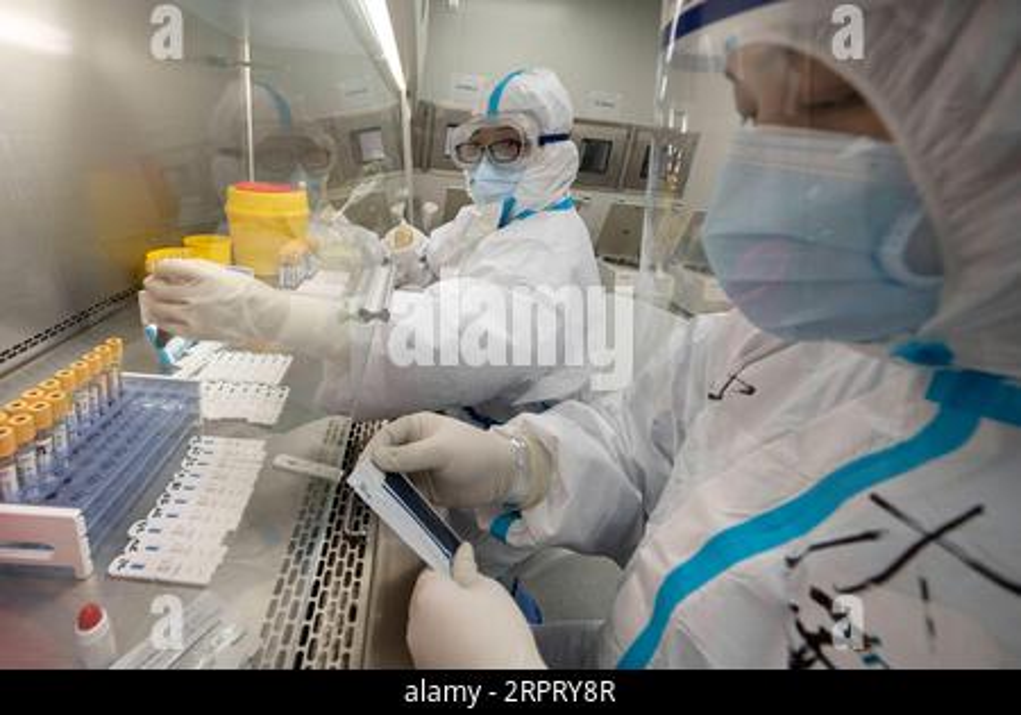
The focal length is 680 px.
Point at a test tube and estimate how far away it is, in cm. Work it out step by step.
Position in the image: (44, 446)
Edge pixels: (41, 400), (48, 491)
Apparent span = sqrt((48 - 41)^2 + (491 - 400)^2) = 91 px
True span ≈ 7.9 cm
Depth = focal length * true span / apparent span = 680 * 7.9 / 91 = 59.0 cm
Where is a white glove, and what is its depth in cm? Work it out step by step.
Position in the image: (241, 309)
Edge pixels: (146, 289), (346, 334)
Apparent span = sqrt((346 - 146)^2 + (334 - 289)^2) = 205 px
True span ≈ 23.8 cm
Depth = focal length * true span / apparent span = 680 * 23.8 / 205 = 78.9 cm
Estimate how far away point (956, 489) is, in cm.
43.5
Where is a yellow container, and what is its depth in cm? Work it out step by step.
Position in the image: (266, 223)
Edge pixels: (250, 266), (277, 184)
Apparent span = sqrt((277 - 250)^2 + (266 - 184)^2) = 86 px
True span ≈ 13.4 cm
Depth = focal length * true span / apparent span = 680 * 13.4 / 86 = 106.0 cm
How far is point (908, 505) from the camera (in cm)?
43.9
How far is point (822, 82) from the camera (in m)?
0.438
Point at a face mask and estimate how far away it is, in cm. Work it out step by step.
Position in the image: (822, 237)
Edge pixels: (724, 166), (931, 316)
Apparent span = sqrt((931 - 724)^2 + (316 - 166)^2) = 256 px
True span ≈ 17.0 cm
Depth = focal length * true span / apparent span = 680 * 17.0 / 256 = 45.2 cm
